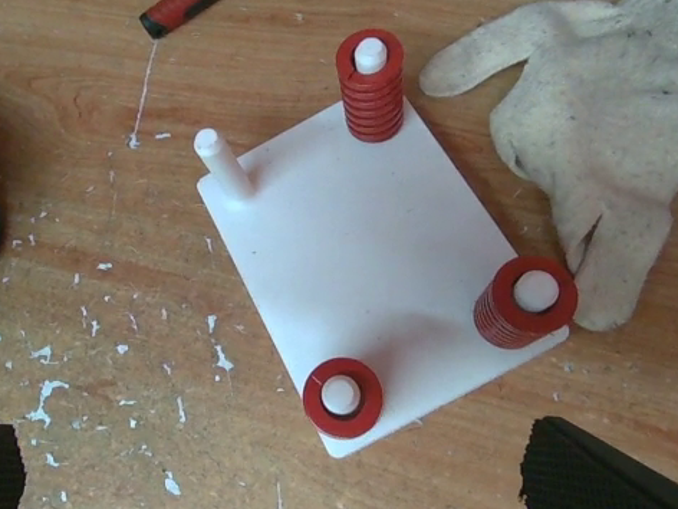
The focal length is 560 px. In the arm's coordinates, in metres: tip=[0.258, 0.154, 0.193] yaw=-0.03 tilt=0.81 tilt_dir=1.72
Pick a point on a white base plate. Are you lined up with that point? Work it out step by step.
White base plate: at (365, 249)
Going straight down, the gripper lands at: (335, 444)
Error right in the image ≈ 0.013 m
Error up in the image ≈ 0.090 m
Image right, in the arm's axes = (cos(yaw), sin(yaw)) = (cos(-0.03), sin(-0.03)) = (1.000, -0.030)
Image up, in the arm's axes = (-sin(yaw), cos(yaw)) = (0.030, 1.000)
Move = error right × image right + error up × image up = 0.013 × (1.000, -0.030) + 0.090 × (0.030, 1.000) = (0.016, 0.090) m
Goal = tip + move = (0.258, 0.154) + (0.016, 0.090) = (0.274, 0.244) m
Distance to move = √(0.016² + 0.090²) = 0.091 m
Lined up (within 0.02 m)? 0.091 ≥ 0.02, so no
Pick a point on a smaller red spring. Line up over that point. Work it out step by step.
Smaller red spring: at (372, 97)
Going straight down, the gripper lands at: (335, 444)
Error right in the image ≈ 0.022 m
Error up in the image ≈ 0.147 m
Image right, in the arm's axes = (cos(yaw), sin(yaw)) = (cos(-0.03), sin(-0.03)) = (1.000, -0.030)
Image up, in the arm's axes = (-sin(yaw), cos(yaw)) = (0.030, 1.000)
Move = error right × image right + error up × image up = 0.022 × (1.000, -0.030) + 0.147 × (0.030, 1.000) = (0.026, 0.146) m
Goal = tip + move = (0.258, 0.154) + (0.026, 0.146) = (0.284, 0.300) m
Distance to move = √(0.026² + 0.146²) = 0.148 m
Already lined up (within 0.02 m)? 0.148 ≥ 0.02, so no
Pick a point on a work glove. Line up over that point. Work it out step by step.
Work glove: at (602, 122)
Going straight down, the gripper lands at: (335, 444)
Error right in the image ≈ 0.125 m
Error up in the image ≈ 0.140 m
Image right, in the arm's axes = (cos(yaw), sin(yaw)) = (cos(-0.03), sin(-0.03)) = (1.000, -0.030)
Image up, in the arm's axes = (-sin(yaw), cos(yaw)) = (0.030, 1.000)
Move = error right × image right + error up × image up = 0.125 × (1.000, -0.030) + 0.140 × (0.030, 1.000) = (0.129, 0.136) m
Goal = tip + move = (0.258, 0.154) + (0.129, 0.136) = (0.387, 0.290) m
Distance to move = √(0.129² + 0.136²) = 0.187 m
Already lined up (within 0.02 m)? 0.187 ≥ 0.02, so no
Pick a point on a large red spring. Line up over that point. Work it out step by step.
Large red spring: at (506, 324)
Going straight down, the gripper lands at: (335, 444)
Error right in the image ≈ 0.064 m
Error up in the image ≈ 0.041 m
Image right, in the arm's axes = (cos(yaw), sin(yaw)) = (cos(-0.03), sin(-0.03)) = (1.000, -0.030)
Image up, in the arm's axes = (-sin(yaw), cos(yaw)) = (0.030, 1.000)
Move = error right × image right + error up × image up = 0.064 × (1.000, -0.030) + 0.041 × (0.030, 1.000) = (0.065, 0.039) m
Goal = tip + move = (0.258, 0.154) + (0.065, 0.039) = (0.323, 0.193) m
Distance to move = √(0.065² + 0.039²) = 0.076 m
Already lined up (within 0.02 m)? 0.076 ≥ 0.02, so no
